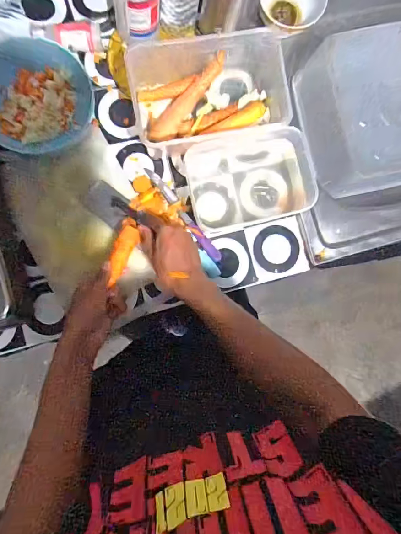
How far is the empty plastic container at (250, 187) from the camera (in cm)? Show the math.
Edge pixels: (189, 194), (312, 166)
Actual size ≈ 21.2 cm
Size in the image = √((312 - 189)² + (194 - 166)²) = 126 px
Focal length ≈ 340 px
Distance = focal length × actual size / size in the image = 340 × 21.2 / 126 = 57.2 cm
